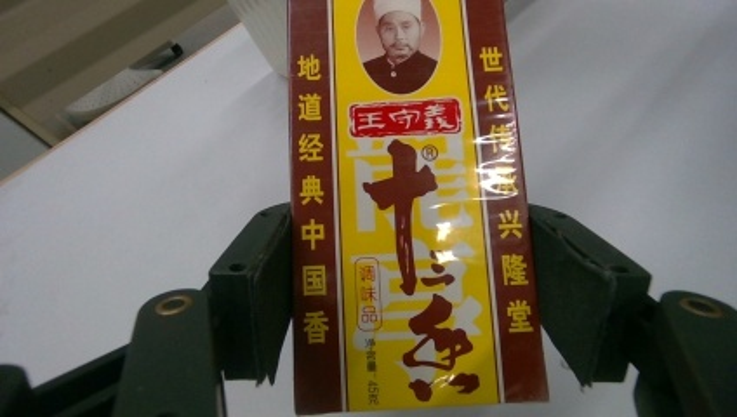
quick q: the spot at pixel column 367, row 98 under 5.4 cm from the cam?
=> No.
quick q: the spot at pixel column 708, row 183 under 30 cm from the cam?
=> Yes.
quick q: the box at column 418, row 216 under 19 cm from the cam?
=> Yes.
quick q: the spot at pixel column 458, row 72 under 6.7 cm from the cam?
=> No.
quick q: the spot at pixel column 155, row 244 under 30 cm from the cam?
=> Yes.
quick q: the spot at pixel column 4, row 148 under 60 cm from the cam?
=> No.
